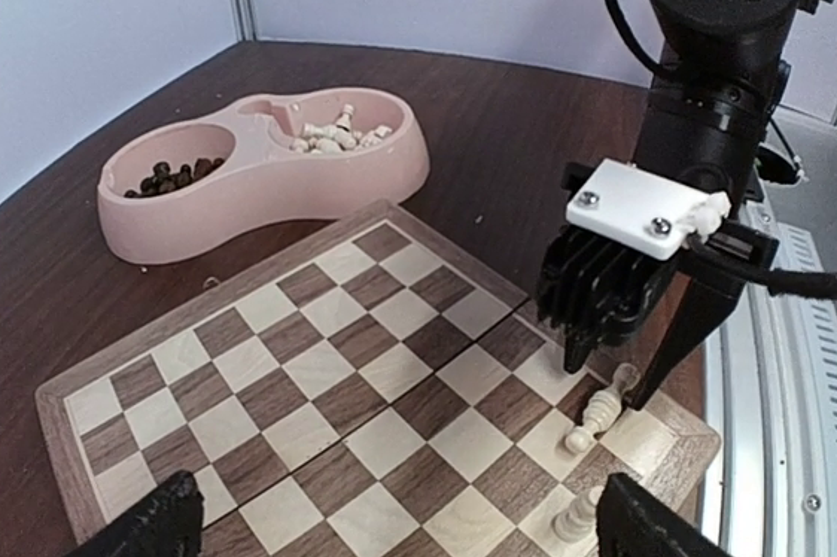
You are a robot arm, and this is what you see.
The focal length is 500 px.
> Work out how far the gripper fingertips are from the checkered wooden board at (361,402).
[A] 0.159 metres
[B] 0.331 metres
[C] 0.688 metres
[A] 0.159 metres
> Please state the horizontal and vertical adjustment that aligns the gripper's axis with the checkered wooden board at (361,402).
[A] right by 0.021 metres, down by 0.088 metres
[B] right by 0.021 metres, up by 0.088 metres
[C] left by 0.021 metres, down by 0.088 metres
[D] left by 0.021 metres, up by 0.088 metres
[C] left by 0.021 metres, down by 0.088 metres
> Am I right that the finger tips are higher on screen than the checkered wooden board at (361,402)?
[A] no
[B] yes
[A] no
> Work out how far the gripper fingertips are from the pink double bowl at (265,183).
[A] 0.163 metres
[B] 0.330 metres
[B] 0.330 metres
